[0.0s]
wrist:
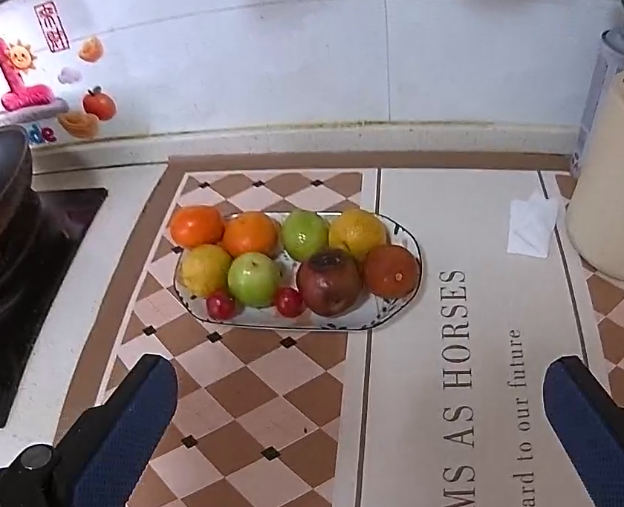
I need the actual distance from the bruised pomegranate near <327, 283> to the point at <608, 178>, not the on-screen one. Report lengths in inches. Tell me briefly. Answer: Straight line: 12.2 in.
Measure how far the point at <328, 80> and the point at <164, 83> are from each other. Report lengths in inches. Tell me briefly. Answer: It's about 9.4 in.
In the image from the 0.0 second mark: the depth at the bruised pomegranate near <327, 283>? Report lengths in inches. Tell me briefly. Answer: That's 17.2 in.
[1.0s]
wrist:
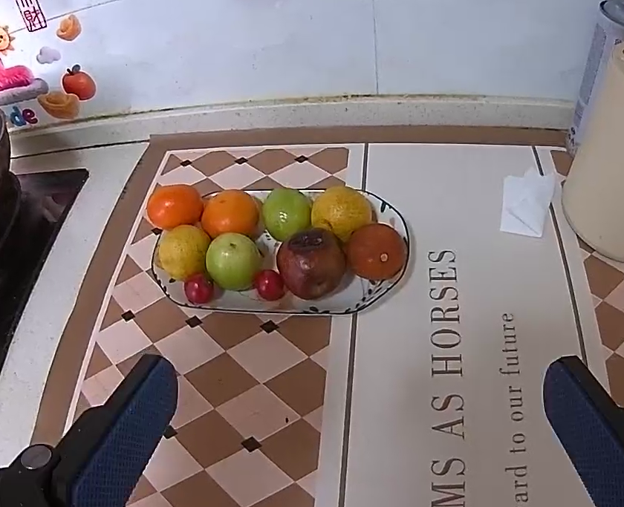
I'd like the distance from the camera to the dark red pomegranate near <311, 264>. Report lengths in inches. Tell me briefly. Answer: Roughly 16.3 in.
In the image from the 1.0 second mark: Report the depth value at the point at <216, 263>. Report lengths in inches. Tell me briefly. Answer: It's 17.3 in away.
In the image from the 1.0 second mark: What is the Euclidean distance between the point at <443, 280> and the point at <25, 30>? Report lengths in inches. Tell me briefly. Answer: approx 26.3 in
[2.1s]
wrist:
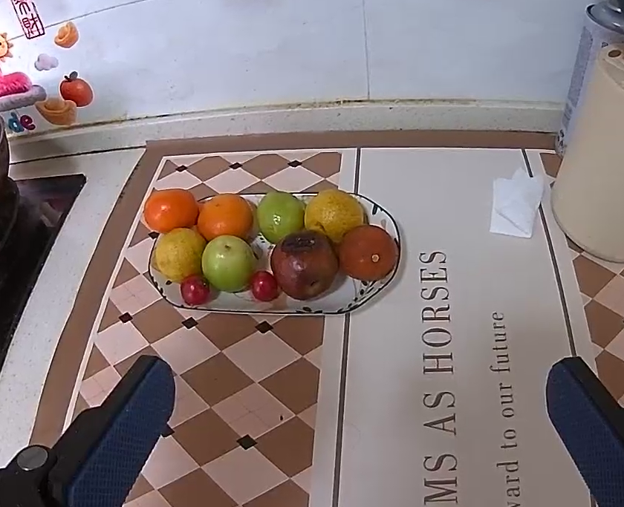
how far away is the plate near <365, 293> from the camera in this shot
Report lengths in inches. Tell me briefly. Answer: Roughly 17.7 in.
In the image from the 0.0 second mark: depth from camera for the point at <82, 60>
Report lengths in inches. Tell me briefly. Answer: It's 22.9 in away.
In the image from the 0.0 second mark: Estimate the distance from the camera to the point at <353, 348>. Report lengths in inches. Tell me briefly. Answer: I'd estimate 18.1 in.
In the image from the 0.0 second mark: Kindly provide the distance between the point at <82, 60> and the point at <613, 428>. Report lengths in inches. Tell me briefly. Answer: It comes to 28.5 in.
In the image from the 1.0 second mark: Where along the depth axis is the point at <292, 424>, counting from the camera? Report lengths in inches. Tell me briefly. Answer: That's 15.5 in.
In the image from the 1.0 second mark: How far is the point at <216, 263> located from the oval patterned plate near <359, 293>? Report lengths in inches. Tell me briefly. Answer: Just about 5.6 in.
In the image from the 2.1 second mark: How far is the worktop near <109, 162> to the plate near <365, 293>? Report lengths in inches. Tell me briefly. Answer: About 18.7 in.
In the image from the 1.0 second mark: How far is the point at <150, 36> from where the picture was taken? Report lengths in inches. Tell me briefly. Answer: Close to 21.1 in.
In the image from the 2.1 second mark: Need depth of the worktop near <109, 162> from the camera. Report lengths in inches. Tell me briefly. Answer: It's about 26.5 in away.
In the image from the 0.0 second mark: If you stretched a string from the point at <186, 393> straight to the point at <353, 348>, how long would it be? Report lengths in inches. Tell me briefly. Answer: Around 7.1 in, point to point.
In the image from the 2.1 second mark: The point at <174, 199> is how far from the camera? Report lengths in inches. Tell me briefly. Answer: The point at <174, 199> sits about 19.2 in away.
